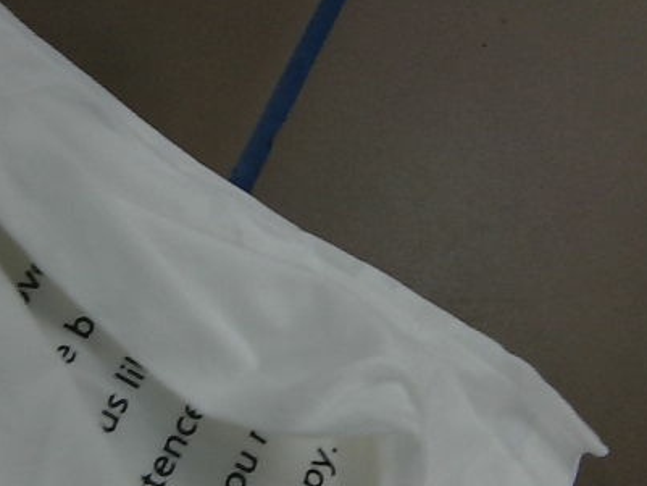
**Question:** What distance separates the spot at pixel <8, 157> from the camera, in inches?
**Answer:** 9.4 inches or so.

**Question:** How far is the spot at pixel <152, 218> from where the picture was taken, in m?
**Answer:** 0.244 meters or so.

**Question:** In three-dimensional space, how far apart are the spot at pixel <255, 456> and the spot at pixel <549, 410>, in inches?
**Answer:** They're about 4.6 inches apart.

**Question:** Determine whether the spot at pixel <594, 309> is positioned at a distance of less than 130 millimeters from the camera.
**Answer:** nope

